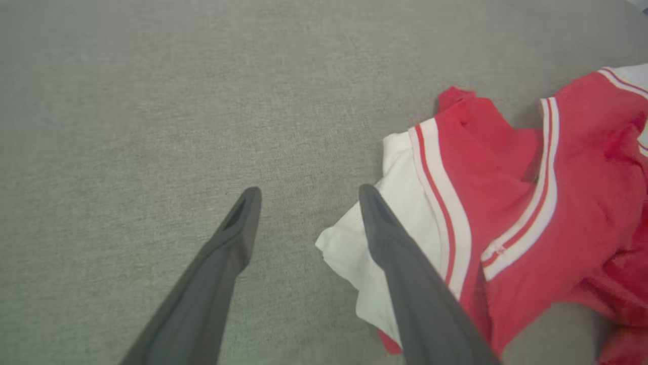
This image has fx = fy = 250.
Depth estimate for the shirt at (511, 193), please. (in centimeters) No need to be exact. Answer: 16 cm
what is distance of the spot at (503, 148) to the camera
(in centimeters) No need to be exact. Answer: 19 cm
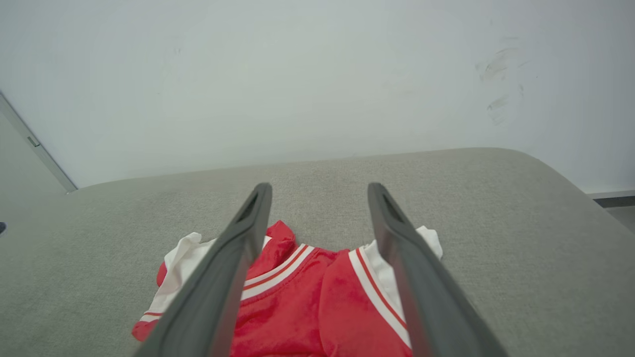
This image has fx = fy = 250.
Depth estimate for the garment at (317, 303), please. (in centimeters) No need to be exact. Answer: 22 cm
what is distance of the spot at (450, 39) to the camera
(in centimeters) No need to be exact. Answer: 53 cm
